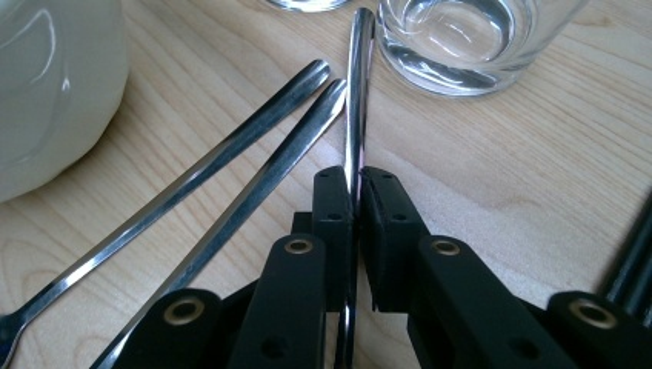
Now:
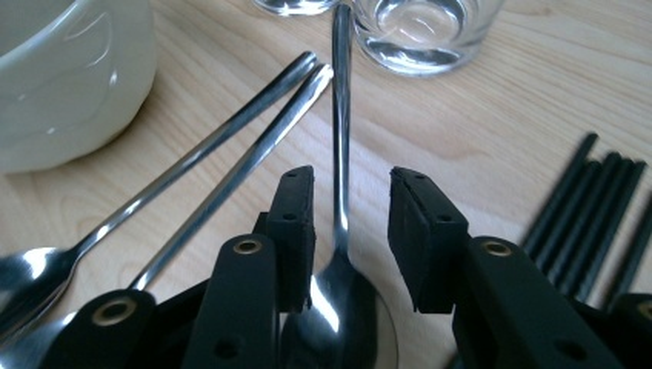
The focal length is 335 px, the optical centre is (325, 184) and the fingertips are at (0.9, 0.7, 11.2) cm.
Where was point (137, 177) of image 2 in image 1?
[103, 217]
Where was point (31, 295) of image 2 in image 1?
out of view
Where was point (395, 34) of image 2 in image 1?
[426, 44]
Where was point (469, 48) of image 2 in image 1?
[516, 67]
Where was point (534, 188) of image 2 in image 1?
[594, 251]
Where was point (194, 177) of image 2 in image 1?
[175, 219]
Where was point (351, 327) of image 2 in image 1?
out of view
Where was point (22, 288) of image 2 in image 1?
out of view
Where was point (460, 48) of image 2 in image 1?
[505, 70]
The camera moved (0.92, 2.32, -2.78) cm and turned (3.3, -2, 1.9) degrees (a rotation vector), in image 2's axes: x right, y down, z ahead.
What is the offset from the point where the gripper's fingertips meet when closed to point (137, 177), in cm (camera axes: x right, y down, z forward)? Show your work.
Match in image 1: (103, 217)
Lens distortion: small
Without the rotation = (103, 217) rotated by (-3.3, 2, -1.9) degrees = (119, 243)
Disparity in y = 243 − 177 = 66 px
Pixels from centre = 243 − 184 = 59 px
Depth = (focal length × move down − pixels from centre × move ahead) / disparity = (335 × 2.32 − 59 × (-2.78)) / 66 = (777.2 − (-164.02)) / 66 = 941.22 / 66 = 14.3 cm
Right of the camera = (x − centre x) × depth / focal length = (137 − 325) × 14.3 / 335 = -8.0 cm
Down from the camera = (y − centre y) × depth / focal length = (177 − 184) × 14.3 / 335 = -0.3 cm
From the fingertips = (right, down, depth) − fingertips = (-8.0, -0.3, 14.3) − (0.9, 0.7, 11.2) = (-8.9, -1.0, 3.1) cm
Between the fingers? no
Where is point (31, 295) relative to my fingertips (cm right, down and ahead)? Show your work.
Match in image 1: out of view, so can't triangulate
Depth ≈ 11.7 cm
Right of the camera = (x − centre x) × depth / focal length = (31 − 325) × 11.7 / 335 = -10.3 cm
Down from the camera = (y − centre y) × depth / focal length = (295 − 184) × 11.7 / 335 = 3.9 cm
From the fingertips = (right, down, depth) − fingertips = (-10.3, 3.9, 11.7) − (0.9, 0.7, 11.2) = (-11.2, 3.2, 0.5) cm
Between the fingers? no
